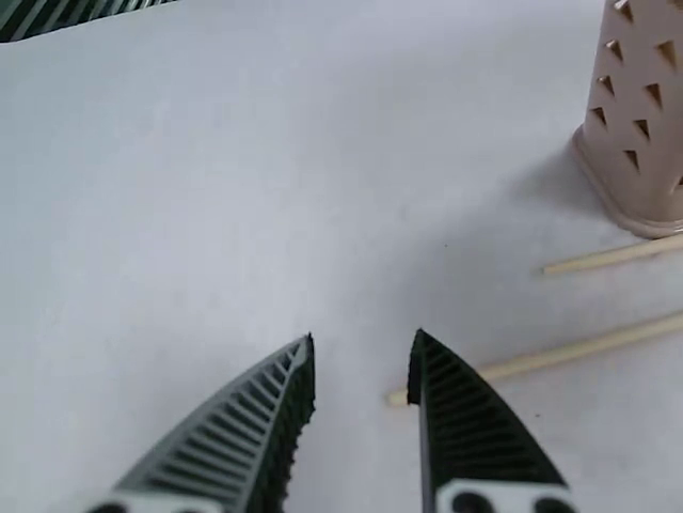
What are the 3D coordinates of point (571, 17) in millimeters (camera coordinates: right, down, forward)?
(118, -114, 239)

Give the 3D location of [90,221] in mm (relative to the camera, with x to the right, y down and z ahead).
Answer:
(-122, -15, 246)

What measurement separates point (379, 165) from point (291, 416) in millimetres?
143

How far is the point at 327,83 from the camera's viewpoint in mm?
256

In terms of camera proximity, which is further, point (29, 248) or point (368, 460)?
point (29, 248)

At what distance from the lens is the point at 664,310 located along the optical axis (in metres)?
0.168

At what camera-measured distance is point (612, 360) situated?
0.164m

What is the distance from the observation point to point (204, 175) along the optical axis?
9.58 inches

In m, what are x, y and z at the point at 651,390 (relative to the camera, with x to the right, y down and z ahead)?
(0.104, 0.045, 0.158)

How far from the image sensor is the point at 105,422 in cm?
19.4

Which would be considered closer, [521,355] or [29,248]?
[521,355]

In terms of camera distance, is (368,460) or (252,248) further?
(252,248)

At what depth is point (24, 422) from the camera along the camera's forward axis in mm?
202

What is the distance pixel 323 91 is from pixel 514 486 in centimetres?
21.6

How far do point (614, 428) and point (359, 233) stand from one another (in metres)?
0.114

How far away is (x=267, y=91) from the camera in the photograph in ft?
0.866

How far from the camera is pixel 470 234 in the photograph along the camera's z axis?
197mm

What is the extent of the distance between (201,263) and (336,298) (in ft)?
0.217

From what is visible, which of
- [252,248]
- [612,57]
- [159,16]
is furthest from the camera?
[159,16]

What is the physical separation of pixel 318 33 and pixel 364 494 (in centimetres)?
24.0

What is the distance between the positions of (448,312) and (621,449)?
0.224 ft

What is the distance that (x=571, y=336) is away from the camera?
0.171m

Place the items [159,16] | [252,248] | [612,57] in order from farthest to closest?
[159,16], [252,248], [612,57]
